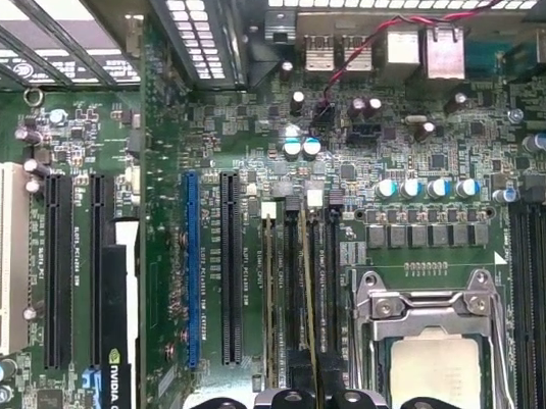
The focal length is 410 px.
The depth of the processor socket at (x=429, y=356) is 7 in.
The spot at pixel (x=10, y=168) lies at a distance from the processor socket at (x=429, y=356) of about 8 in.
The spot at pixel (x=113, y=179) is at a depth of 8 in.
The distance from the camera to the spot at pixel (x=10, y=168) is 7 in.
